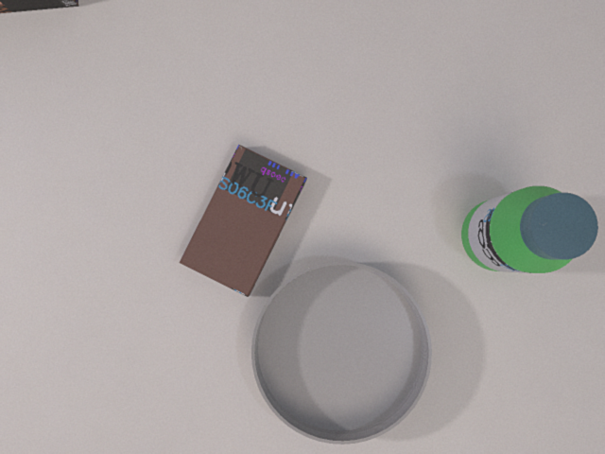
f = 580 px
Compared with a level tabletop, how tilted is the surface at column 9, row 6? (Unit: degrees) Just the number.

90

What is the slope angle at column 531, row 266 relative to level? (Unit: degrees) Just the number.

65

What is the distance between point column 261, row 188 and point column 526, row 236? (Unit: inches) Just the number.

6

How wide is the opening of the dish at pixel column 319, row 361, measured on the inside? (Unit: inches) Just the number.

4

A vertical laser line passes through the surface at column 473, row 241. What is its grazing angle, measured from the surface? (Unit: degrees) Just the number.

0

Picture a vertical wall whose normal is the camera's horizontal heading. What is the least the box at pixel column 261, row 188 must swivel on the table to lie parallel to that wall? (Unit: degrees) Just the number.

64

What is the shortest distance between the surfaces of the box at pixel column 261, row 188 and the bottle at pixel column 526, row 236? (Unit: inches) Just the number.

4

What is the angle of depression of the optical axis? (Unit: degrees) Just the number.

87

